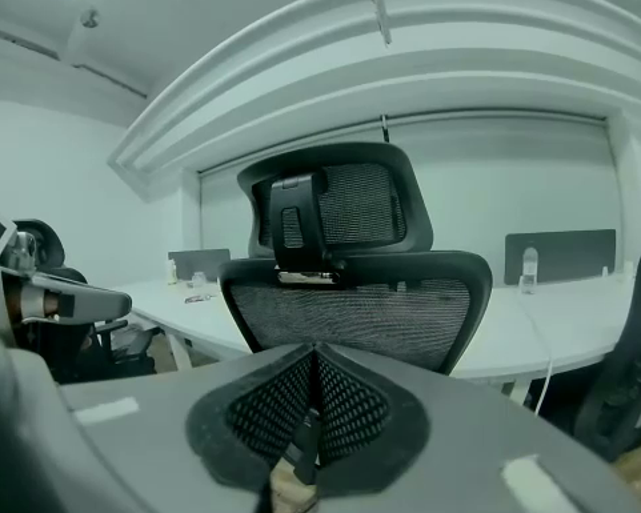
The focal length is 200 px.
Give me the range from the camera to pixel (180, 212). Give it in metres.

Roughly 1.588 m

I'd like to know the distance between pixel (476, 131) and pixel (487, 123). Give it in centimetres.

Roughly 9.3 cm

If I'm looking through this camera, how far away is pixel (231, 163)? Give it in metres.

Roughly 1.534 m

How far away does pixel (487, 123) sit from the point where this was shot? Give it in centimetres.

Roughly 83.3 cm

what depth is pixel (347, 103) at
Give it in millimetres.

Roughly 994 mm

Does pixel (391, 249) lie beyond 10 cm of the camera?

Yes

